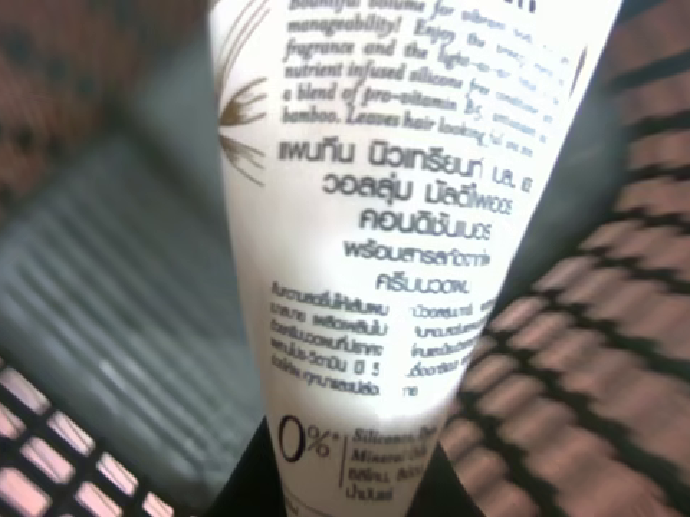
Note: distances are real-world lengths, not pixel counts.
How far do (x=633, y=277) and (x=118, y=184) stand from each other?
0.919 feet

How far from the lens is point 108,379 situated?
287 mm

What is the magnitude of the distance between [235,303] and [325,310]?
238mm

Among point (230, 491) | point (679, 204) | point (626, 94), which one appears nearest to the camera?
point (230, 491)

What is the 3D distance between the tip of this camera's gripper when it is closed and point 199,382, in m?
0.22

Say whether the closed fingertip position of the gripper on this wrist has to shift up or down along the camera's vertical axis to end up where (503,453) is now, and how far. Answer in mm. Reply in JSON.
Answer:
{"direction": "down", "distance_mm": 48}

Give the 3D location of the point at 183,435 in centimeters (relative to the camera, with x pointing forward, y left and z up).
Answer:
(29.7, 10.5, -11.5)

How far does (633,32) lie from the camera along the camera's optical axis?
233mm

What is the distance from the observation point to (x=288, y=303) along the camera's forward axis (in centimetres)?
6.3

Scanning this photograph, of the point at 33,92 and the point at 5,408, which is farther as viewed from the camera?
the point at 5,408

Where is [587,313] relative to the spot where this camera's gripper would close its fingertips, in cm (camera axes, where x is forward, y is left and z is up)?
(13.4, -12.1, 0.7)

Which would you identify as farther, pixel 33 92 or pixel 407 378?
pixel 33 92

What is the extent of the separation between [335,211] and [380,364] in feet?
0.07

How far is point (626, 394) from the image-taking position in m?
0.18

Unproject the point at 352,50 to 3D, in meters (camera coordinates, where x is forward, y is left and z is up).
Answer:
(0.058, -0.001, 0.026)

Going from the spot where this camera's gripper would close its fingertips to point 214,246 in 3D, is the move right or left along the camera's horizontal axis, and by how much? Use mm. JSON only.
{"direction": "left", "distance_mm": 75}

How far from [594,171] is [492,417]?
0.17m

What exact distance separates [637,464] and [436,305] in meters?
0.15

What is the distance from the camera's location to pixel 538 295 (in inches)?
10.32

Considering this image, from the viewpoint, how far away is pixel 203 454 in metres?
0.30

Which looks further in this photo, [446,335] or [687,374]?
[687,374]

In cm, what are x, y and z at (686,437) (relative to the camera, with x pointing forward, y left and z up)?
(15.8, -11.4, -6.0)

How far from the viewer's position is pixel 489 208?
64mm

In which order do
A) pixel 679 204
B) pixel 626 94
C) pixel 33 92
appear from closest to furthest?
pixel 33 92 → pixel 679 204 → pixel 626 94

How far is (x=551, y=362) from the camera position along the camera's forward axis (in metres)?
0.22

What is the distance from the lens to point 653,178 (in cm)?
25.6

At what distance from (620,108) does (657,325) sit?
0.13m
